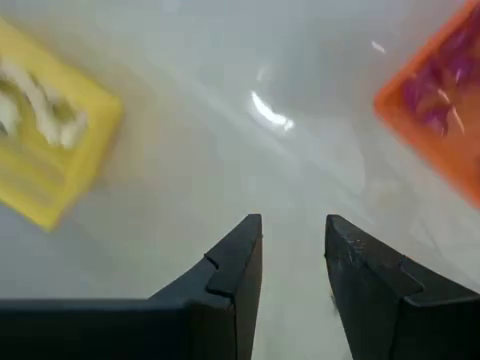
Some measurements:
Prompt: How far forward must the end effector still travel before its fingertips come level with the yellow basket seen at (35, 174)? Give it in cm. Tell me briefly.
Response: 16.2 cm.

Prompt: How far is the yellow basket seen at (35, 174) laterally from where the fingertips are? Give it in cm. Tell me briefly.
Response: About 20.9 cm to the left.

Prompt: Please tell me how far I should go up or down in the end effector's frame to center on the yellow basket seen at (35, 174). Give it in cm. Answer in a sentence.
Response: The gripper should go 3.7 cm down.

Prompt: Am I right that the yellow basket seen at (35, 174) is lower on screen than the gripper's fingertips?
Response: No.

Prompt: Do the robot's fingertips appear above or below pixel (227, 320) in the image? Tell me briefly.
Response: The robot's fingertips appear above pixel (227, 320) in the image.

